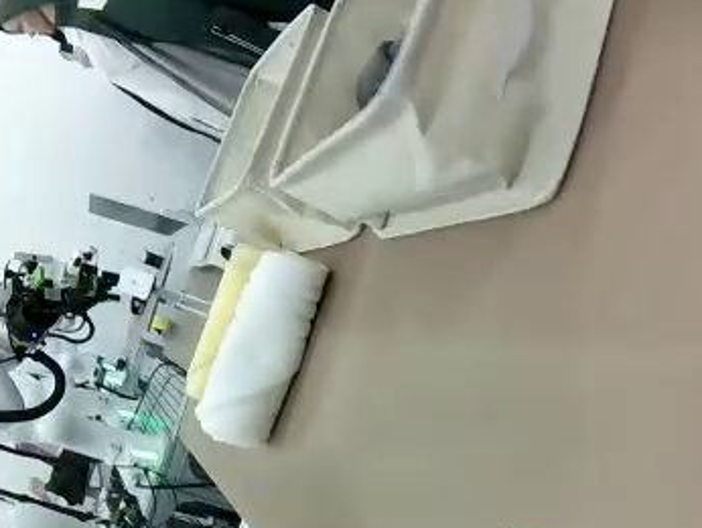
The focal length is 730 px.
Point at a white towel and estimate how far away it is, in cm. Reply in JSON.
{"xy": [264, 344], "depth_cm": 74.8}
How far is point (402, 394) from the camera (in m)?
0.541
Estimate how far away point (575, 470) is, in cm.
34.3
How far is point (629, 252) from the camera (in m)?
0.354
